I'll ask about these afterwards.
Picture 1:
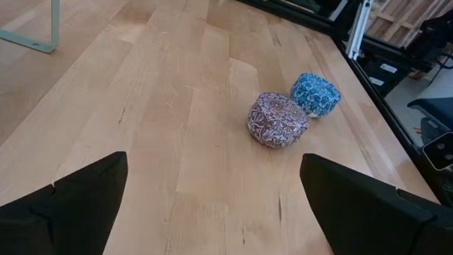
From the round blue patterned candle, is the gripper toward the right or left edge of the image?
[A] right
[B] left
[B]

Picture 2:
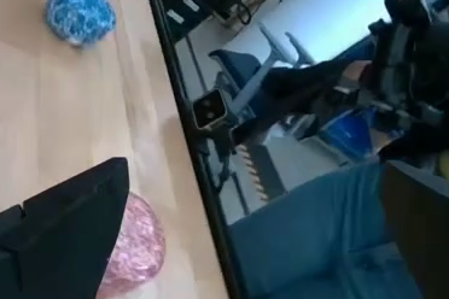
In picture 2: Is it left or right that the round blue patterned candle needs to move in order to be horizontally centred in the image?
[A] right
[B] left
[A]

